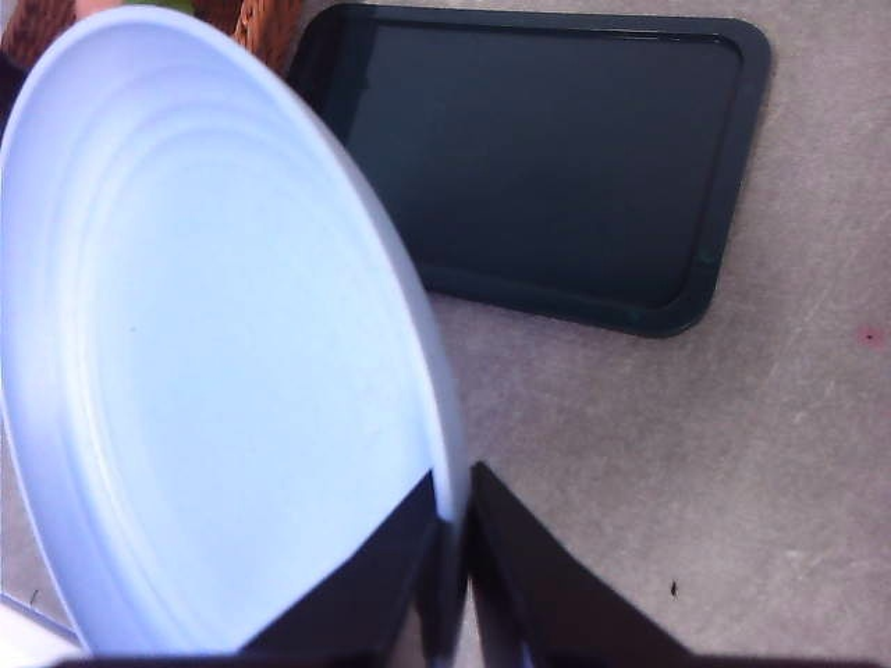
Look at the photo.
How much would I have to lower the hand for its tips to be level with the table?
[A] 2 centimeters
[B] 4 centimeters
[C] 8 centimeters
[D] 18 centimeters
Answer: [D]
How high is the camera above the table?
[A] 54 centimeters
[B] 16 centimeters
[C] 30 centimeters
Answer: [C]
